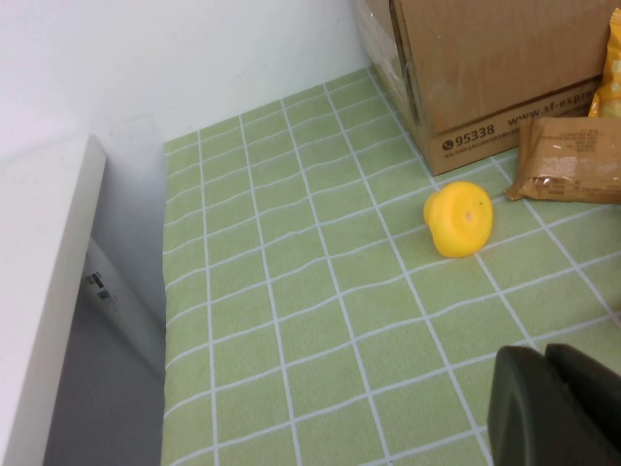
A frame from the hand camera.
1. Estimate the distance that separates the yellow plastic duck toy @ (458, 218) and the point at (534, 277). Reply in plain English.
Estimated: 5.6 cm.
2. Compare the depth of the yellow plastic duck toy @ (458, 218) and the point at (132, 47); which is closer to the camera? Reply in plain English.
Pretty sure it's the yellow plastic duck toy @ (458, 218).
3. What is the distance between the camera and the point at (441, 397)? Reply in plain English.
Close to 31.7 cm.
